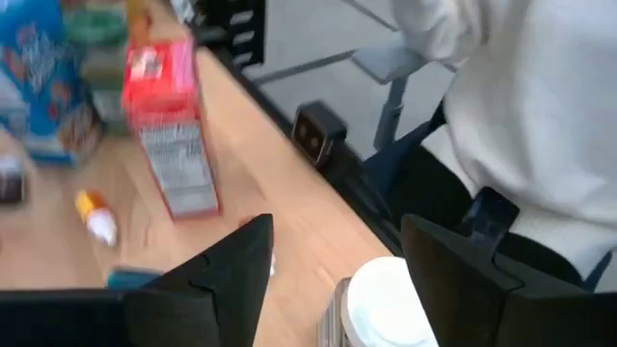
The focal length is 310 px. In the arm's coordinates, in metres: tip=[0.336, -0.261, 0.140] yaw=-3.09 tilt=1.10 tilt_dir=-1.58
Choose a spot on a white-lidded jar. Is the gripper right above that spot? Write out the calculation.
White-lidded jar: at (386, 308)
Where the gripper would land: (301, 345)
Offset right in the picture ≈ 0.026 m
Offset up in the picture ≈ -0.011 m (as if seen from straight overhead; perspective puts the point's pixel above the landing spot)
Picture right, in the arm's axes = (cos(yaw), sin(yaw)) = (cos(-3.09), sin(-3.09)) = (-0.999, -0.052)
Picture up, in the arm's axes = (-sin(yaw), cos(yaw)) = (0.052, -0.999)
Move = offset right × picture right + offset up × picture up = 0.026 × (-0.999, -0.052) + (-0.011) × (0.052, -0.999) = (-0.027, 0.010) m
Goal = tip + move = (0.336, -0.261) + (-0.027, 0.010) = (0.309, -0.251) m
Length of the move = √((-0.027)² + 0.010²) = 0.029 m
Lined up (within 0.02 m)? 0.029 ≥ 0.02, so no
